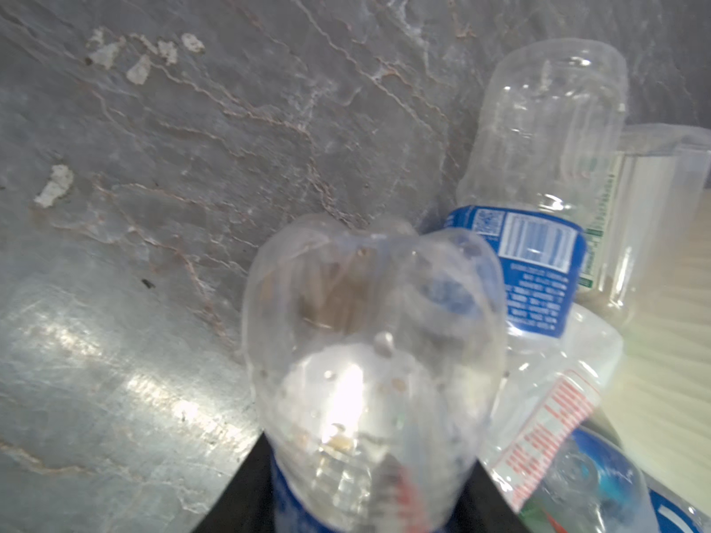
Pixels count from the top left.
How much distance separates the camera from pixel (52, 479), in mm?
Maybe 117 mm.
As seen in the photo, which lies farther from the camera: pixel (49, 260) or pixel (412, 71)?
Pixel (412, 71) is further.
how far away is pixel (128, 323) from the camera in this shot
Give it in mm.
Close to 119 mm.
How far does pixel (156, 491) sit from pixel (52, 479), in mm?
About 37 mm.
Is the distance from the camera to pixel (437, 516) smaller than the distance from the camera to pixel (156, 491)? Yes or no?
yes
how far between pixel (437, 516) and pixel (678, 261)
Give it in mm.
The distance is about 234 mm.
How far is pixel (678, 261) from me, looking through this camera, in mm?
I'd say 192 mm.
